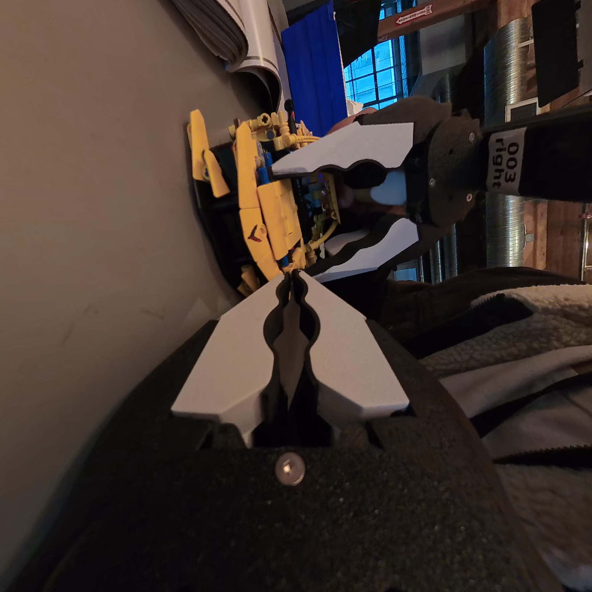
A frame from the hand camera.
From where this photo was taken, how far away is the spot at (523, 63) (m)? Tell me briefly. 2.69 metres, roughly.
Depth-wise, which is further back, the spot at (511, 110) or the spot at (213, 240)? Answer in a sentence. The spot at (511, 110) lies farther out.
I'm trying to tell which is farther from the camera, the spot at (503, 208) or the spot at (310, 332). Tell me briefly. Farther: the spot at (503, 208)
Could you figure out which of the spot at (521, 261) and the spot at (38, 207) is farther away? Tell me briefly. The spot at (521, 261), by depth.
